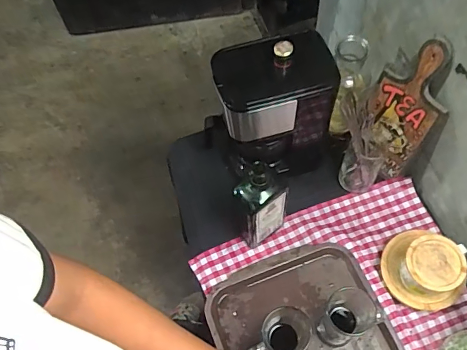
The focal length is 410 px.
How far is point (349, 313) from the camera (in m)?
0.684
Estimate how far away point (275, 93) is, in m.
0.702
